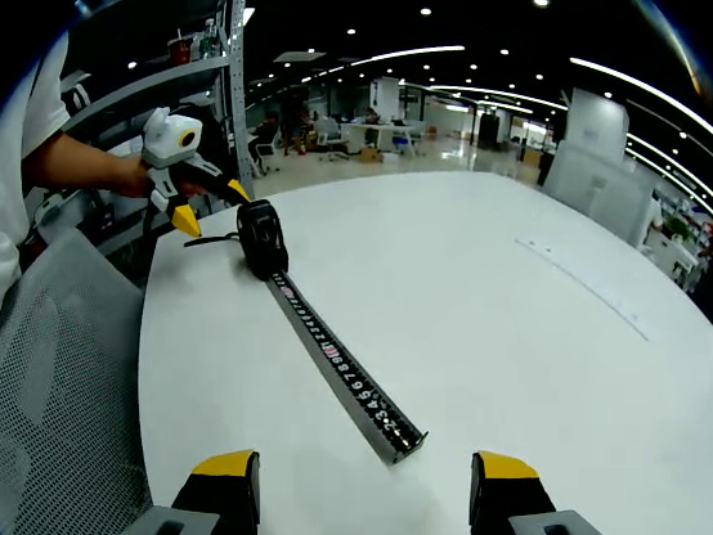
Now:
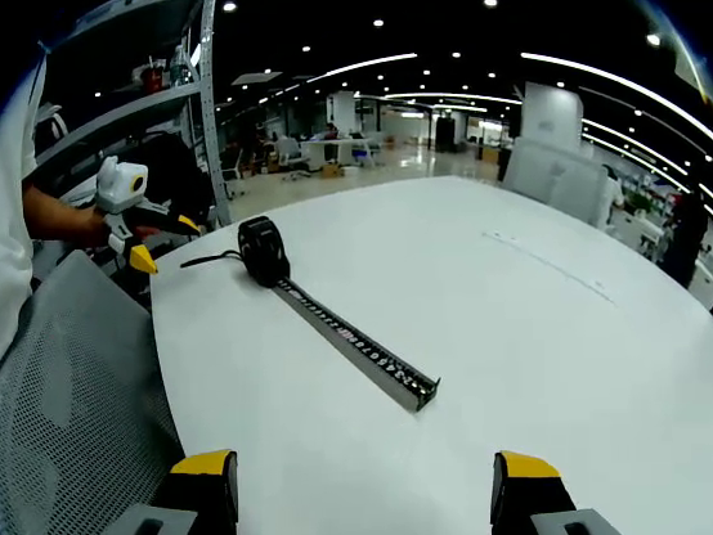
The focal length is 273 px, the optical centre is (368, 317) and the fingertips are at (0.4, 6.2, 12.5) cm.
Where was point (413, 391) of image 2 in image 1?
[394, 439]
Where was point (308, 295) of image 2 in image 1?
[300, 294]
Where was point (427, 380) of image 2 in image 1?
[414, 430]
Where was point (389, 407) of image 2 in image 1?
[364, 446]
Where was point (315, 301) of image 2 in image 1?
[307, 303]
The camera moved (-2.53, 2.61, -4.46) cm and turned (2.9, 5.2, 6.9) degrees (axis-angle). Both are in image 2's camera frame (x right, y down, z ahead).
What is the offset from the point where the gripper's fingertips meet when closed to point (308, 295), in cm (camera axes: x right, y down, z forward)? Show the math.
Same point in image 1: (300, 294)
Lens distortion: small
With the camera's turn undone = (300, 294) rotated by (-2.9, -5.2, -6.9) degrees = (272, 317)
Parallax in x = 272 - 308 = -36 px
Pixels from centre = 272 - 368 = -96 px
Depth = (focal length · move right - pixels from centre · move ahead) / parallax = (273 · (-2.53) - (-96) · (-4.46)) / (-36) = (-690.69 - 428.16) / (-36) = -1118.85 / (-36) = 31.1 cm
Right of the camera ≈ -7.0 cm
Down from the camera ≈ -2.6 cm
Offset = (right, down, depth) - fingertips = (-7.0, -2.6, 31.1) - (0.4, 6.2, 12.5) = (-7.4, -8.8, 18.6) cm
Between the fingers? no
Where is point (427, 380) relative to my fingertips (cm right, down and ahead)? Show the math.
Same point in image 1: (414, 430)
Lens distortion: small
With the camera's turn undone = (414, 430) rotated by (-2.9, -5.2, -6.9) degrees = (404, 440)
Parallax in y = 440 - 380 = 60 px
Pixels from centre = 440 - 317 = 123 px
Depth = (focal length · move down - pixels from centre · move ahead) / parallax = (273 · 2.61 - 123 · (-4.46)) / 60 = (712.53 - (-548.58)) / 60 = 1261.11 / 60 = 21.0 cm
Right of the camera ≈ 4.8 cm
Down from the camera ≈ 5.0 cm
Offset = (right, down, depth) - fingertips = (4.8, 5.0, 21.0) - (0.4, 6.2, 12.5) = (4.4, -1.2, 8.5) cm
Between the fingers? no
